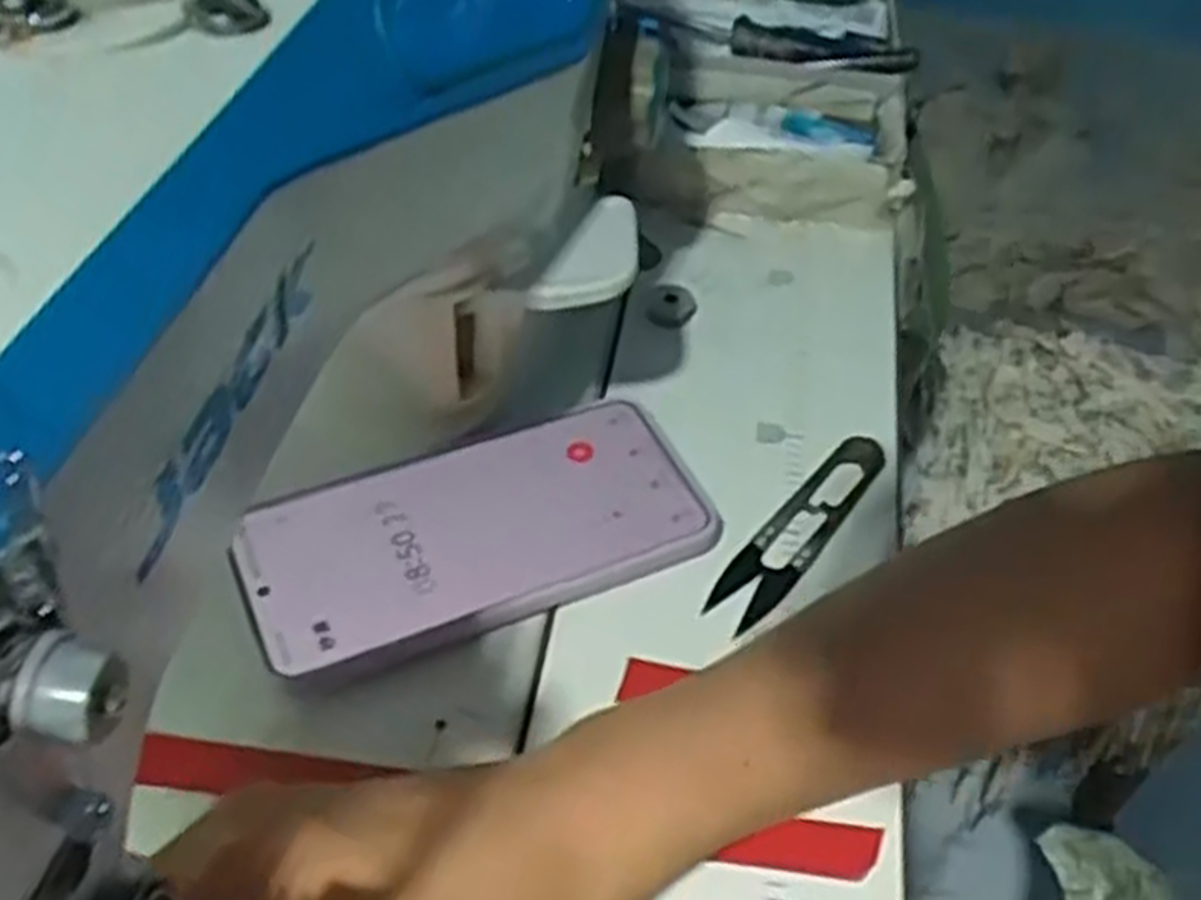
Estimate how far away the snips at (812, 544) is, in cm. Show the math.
Edges: (884, 452), (733, 634)
Real size across the view ≈ 8.6 cm
Size in pixels = √((884 - 733)² + (634 - 452)²) = 236 px
Focal length ≈ 1140 px
Depth = focal length · real size / size in pixels = 1140 · 8.6 / 236 = 41.5 cm
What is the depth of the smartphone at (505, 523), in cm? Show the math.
Edges: (249, 612), (683, 468)
Real size across the view ≈ 15.9 cm
Size in pixels = √((683 - 249)² + (612 - 468)²) = 457 px
Depth = focal length · real size / size in pixels = 1140 · 15.9 / 457 = 39.7 cm
